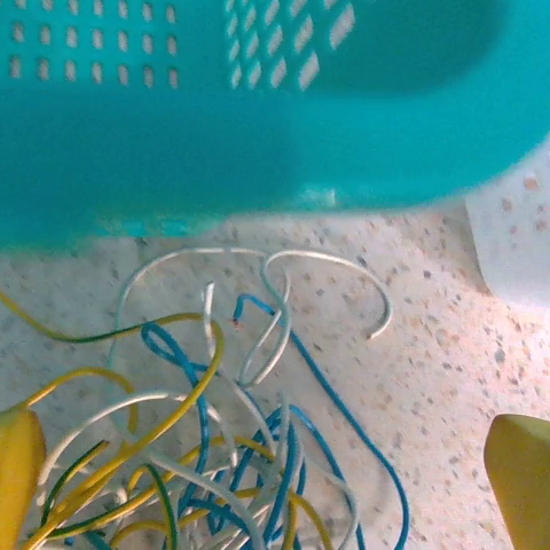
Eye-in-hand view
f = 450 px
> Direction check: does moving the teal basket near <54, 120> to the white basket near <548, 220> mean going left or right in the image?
right
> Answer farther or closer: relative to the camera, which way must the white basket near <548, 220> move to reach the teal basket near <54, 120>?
closer
